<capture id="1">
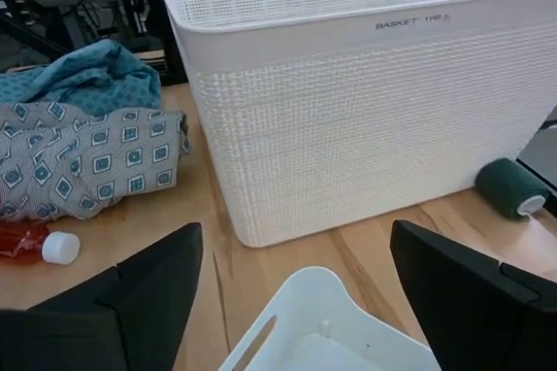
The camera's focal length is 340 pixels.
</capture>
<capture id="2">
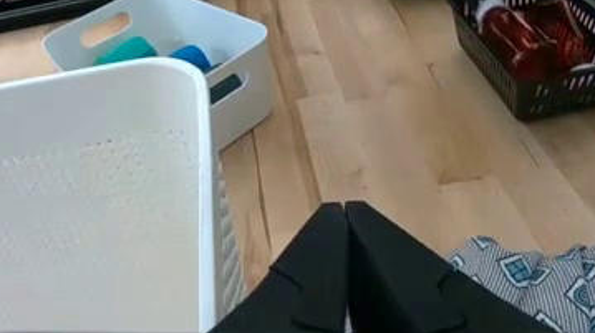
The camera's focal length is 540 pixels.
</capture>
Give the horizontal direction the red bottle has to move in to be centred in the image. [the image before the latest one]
right
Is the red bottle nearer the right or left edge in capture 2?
right
